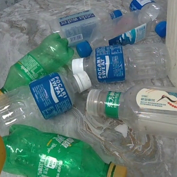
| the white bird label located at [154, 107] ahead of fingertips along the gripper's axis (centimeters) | 14 |
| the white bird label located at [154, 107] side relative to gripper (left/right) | right |
